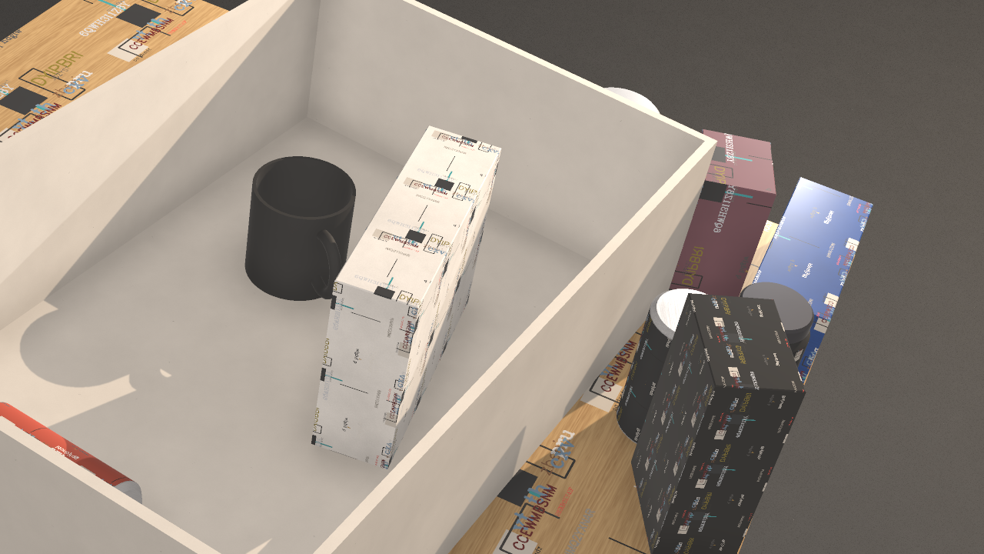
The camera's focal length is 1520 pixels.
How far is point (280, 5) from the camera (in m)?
1.327
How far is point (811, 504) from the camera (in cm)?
230.2
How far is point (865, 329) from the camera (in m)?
2.651
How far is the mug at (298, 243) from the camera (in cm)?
127.7
